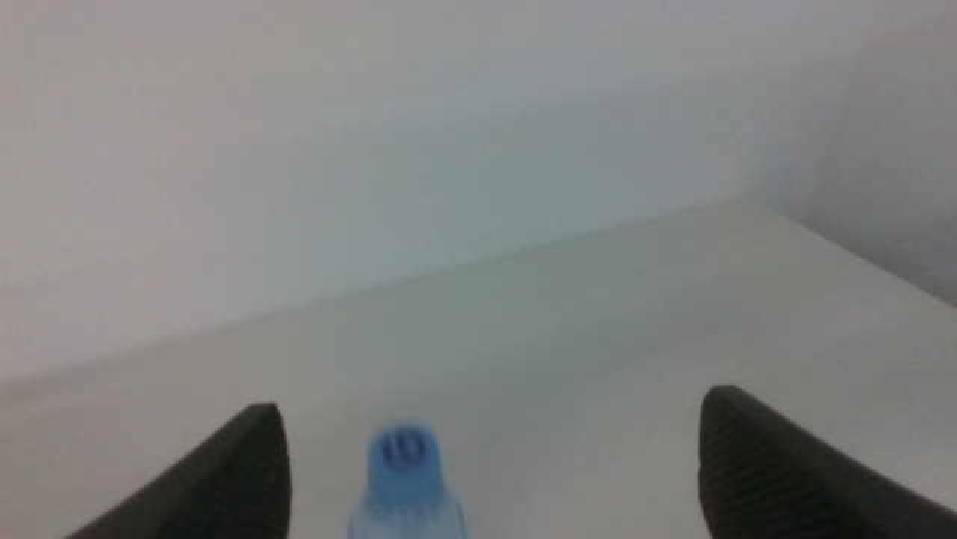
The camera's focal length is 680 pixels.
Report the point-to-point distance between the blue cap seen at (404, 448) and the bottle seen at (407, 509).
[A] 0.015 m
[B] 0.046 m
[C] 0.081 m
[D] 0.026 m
D

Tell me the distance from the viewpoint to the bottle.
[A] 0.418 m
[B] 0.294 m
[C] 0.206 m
B

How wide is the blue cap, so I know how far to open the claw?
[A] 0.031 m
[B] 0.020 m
A

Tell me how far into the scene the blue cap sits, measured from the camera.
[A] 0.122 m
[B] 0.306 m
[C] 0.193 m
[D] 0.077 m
B

